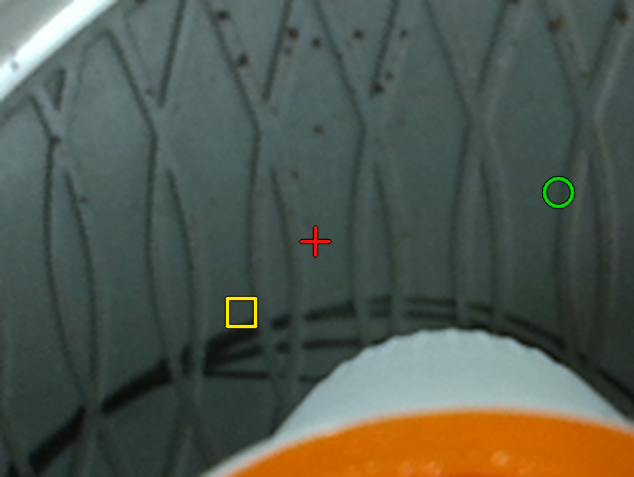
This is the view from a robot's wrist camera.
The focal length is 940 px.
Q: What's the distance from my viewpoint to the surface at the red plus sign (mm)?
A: 92mm
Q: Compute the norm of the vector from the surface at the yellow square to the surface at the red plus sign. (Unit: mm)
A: 11mm
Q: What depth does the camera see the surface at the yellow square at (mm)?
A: 94mm
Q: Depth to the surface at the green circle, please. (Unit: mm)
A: 88mm
